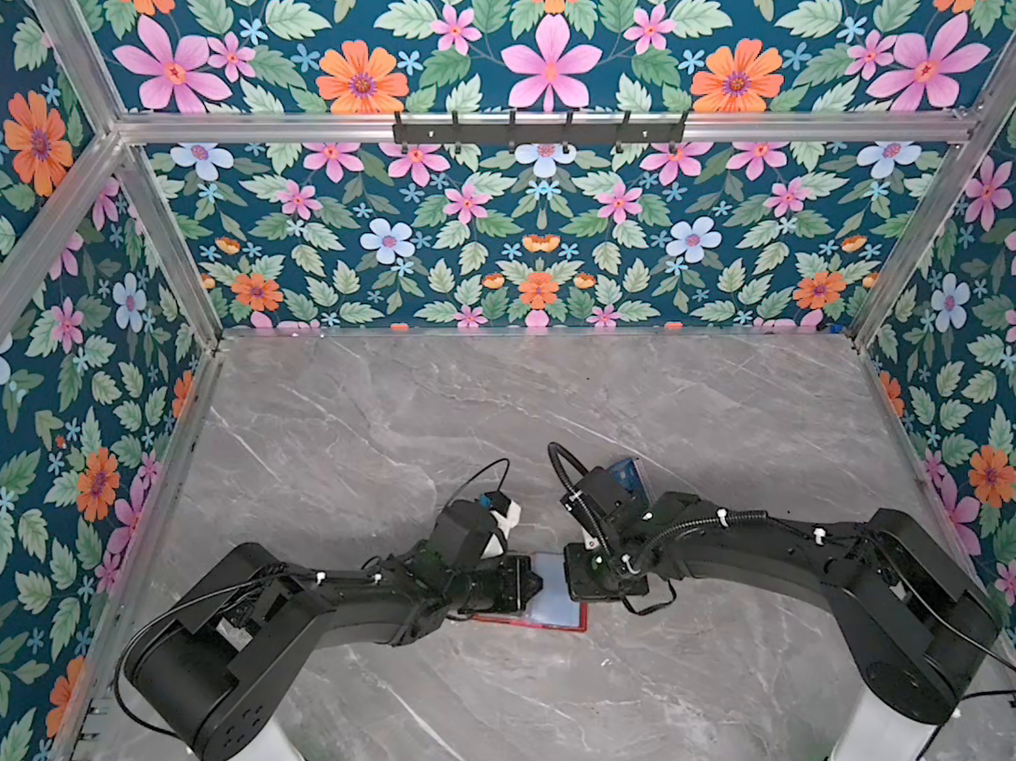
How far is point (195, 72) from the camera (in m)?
0.901
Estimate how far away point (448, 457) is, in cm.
106.6
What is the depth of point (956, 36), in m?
0.870
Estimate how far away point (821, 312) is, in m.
1.244
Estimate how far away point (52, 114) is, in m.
0.851
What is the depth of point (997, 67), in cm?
89.0
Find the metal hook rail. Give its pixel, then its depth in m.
(513, 135), 0.944 m
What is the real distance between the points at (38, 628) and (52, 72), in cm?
69.6
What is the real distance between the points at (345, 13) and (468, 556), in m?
0.673
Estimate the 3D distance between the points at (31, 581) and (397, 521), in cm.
45.5
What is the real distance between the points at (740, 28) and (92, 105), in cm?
84.8
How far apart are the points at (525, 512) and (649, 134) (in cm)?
56.1
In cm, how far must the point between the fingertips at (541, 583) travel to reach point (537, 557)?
4.3
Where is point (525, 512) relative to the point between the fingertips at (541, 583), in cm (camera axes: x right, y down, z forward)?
-1.8, -7.7, 10.0
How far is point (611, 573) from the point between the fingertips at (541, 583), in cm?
15.6
